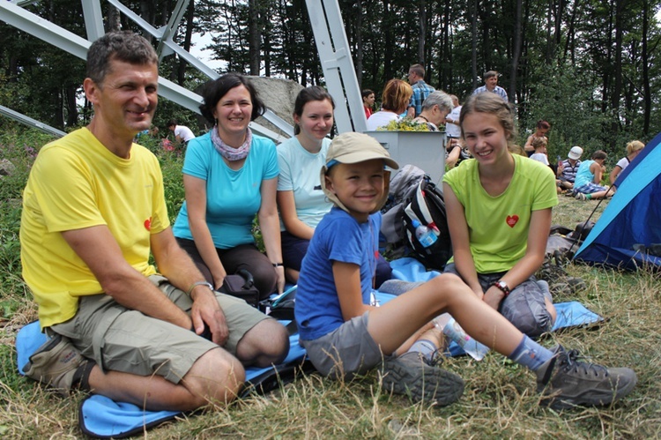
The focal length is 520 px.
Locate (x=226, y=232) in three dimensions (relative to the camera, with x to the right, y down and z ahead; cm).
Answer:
(-69, 8, 348)

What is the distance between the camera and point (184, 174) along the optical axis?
3.30m

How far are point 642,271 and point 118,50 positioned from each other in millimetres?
3600

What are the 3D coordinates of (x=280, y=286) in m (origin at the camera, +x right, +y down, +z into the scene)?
(-0.33, 0.44, 3.49)

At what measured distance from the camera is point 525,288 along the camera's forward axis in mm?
2834

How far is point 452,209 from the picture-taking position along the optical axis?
3.07 metres

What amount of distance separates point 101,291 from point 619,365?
7.64 feet

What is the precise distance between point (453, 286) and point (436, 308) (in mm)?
110

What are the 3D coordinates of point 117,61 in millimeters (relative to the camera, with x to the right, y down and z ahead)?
(-897, -668, 2186)

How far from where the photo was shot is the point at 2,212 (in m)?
4.23

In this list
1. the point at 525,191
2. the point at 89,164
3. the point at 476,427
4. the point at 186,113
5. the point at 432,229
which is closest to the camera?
the point at 476,427

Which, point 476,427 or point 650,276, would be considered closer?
point 476,427

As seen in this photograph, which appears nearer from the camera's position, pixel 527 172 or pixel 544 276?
pixel 527 172

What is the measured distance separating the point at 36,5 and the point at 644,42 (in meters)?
29.7

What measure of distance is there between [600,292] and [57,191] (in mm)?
3168

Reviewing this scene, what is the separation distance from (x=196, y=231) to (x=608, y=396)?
233 cm

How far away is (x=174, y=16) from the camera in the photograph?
23.8ft

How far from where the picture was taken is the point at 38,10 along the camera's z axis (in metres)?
23.0

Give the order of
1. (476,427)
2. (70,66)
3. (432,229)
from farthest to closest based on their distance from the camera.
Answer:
1. (70,66)
2. (432,229)
3. (476,427)

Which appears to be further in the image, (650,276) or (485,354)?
(650,276)

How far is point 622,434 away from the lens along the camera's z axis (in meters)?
1.84

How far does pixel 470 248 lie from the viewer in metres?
3.12

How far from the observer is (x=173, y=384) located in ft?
6.63
